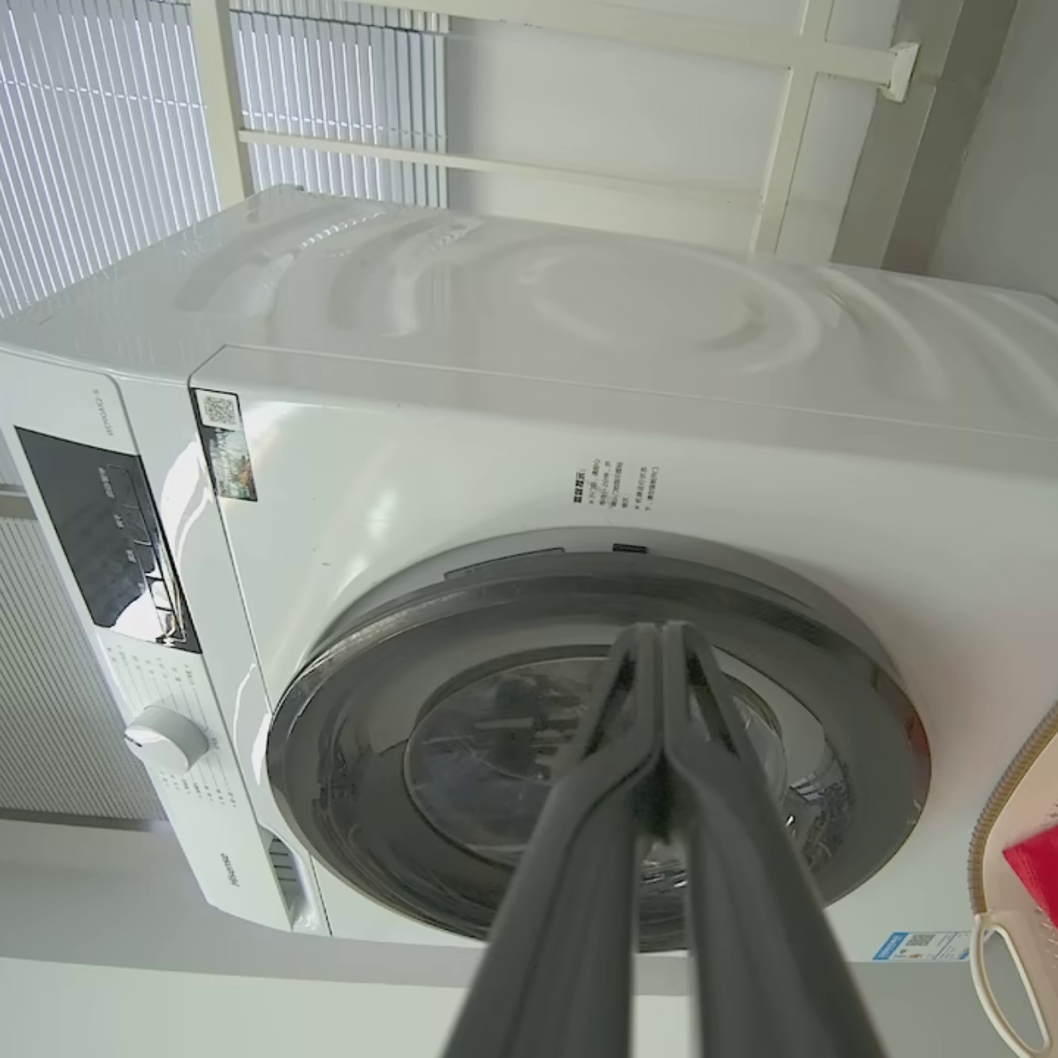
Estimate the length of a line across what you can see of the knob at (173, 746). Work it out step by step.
Real size ≈ 5.3 cm
Endpoints: (141, 714), (191, 765)
Apparent size = √((191 - 141)² + (765 - 714)²) = 71 px
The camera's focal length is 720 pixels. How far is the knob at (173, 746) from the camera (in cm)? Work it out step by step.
Depth = focal length × real size / apparent size = 720 × 5.3 / 71 = 53.7 cm
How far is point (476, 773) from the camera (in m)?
0.55
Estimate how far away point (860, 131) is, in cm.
103.8
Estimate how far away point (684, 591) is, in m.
0.39
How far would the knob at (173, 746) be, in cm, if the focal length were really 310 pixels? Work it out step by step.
Depth = focal length × real size / apparent size = 310 × 5.3 / 71 = 23.1 cm
